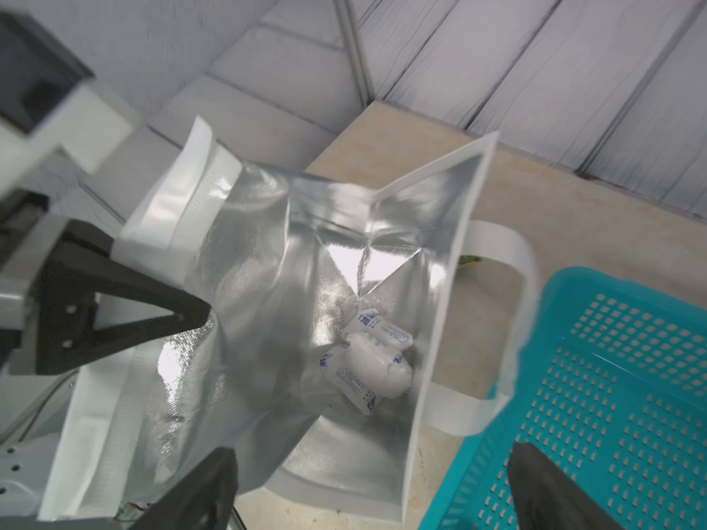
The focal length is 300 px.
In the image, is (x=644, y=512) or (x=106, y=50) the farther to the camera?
(x=106, y=50)

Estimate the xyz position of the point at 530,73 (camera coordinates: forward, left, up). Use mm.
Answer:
(466, -278, 277)

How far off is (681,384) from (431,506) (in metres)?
0.293

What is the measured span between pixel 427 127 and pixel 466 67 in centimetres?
11.6

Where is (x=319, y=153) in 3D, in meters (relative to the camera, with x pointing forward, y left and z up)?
(0.741, 0.081, 0.249)

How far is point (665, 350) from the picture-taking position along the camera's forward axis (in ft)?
0.930

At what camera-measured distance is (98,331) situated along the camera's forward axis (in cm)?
15.1

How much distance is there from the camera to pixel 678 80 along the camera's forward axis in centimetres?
34.6

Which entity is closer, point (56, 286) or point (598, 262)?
point (56, 286)

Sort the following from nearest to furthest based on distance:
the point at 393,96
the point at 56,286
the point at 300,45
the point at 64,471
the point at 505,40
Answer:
the point at 56,286, the point at 64,471, the point at 505,40, the point at 300,45, the point at 393,96

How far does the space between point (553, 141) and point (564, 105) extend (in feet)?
0.188

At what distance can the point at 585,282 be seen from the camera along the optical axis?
0.286 meters

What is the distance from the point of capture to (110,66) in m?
0.467

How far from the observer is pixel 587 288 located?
11.42 inches

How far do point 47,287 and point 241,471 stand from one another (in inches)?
6.66

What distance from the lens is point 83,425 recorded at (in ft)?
0.545

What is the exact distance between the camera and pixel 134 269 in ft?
0.532
